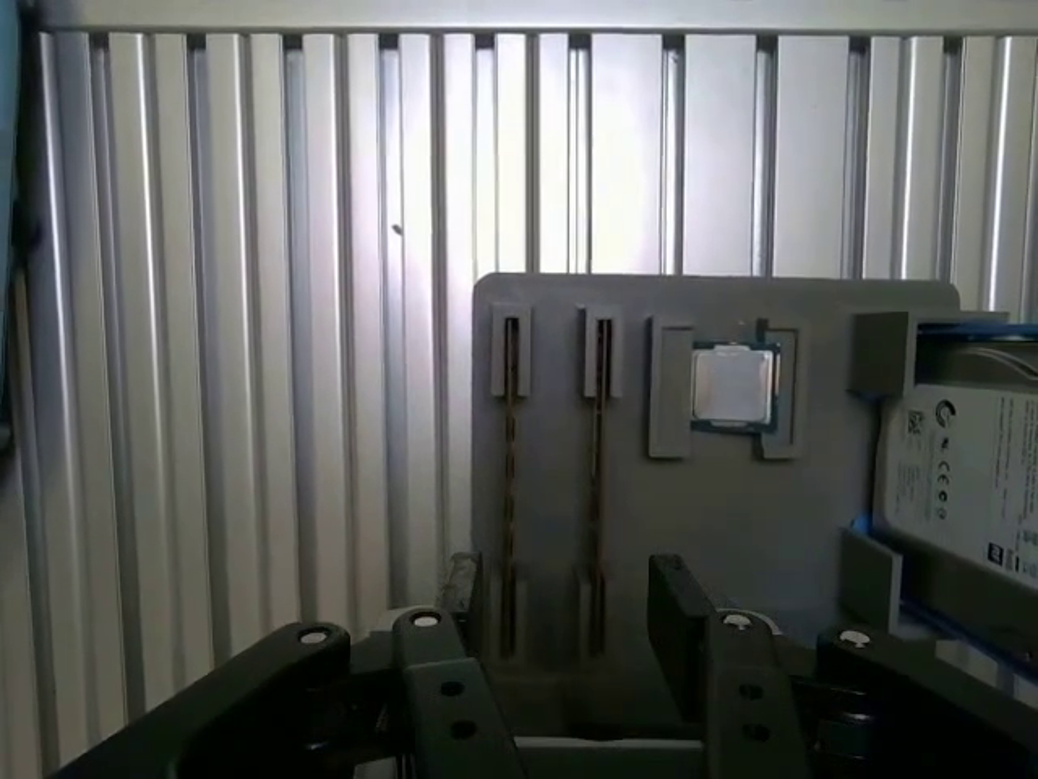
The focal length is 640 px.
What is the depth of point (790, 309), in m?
0.267
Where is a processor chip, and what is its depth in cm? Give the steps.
Pixel: (733, 374)
Edges: (734, 344), (734, 430)
Size in the image = 430 - 344 = 86 px
True size: about 3.5 cm
Depth = focal length * true size / size in the image = 640 * 3.5 / 86 = 26.0 cm
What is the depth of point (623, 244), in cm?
27.1
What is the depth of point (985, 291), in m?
0.275
